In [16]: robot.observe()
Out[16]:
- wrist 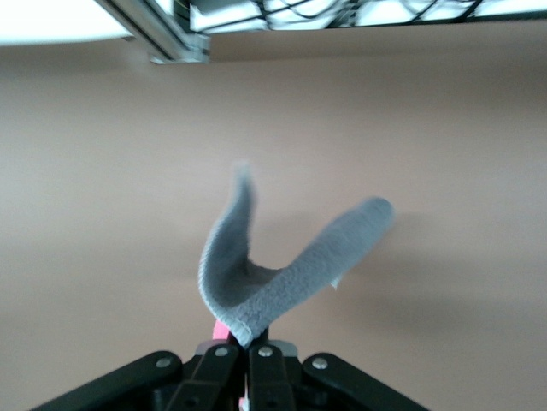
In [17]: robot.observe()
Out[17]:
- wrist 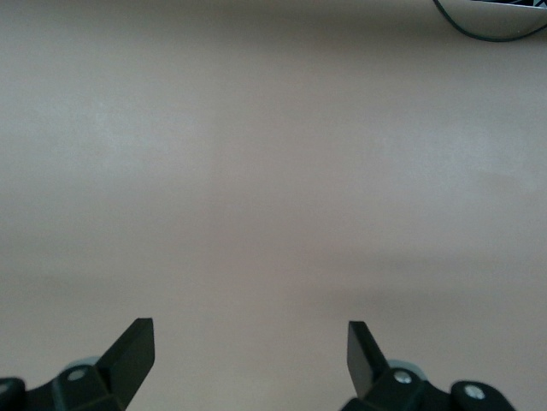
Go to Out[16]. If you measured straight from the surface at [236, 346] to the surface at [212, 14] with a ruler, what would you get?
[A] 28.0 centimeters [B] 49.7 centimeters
B
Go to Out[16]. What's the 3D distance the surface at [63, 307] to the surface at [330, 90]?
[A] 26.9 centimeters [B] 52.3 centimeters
B
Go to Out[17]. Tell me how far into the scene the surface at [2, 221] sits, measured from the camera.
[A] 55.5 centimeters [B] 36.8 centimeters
A
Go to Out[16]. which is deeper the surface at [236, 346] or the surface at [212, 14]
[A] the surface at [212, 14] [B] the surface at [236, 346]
A
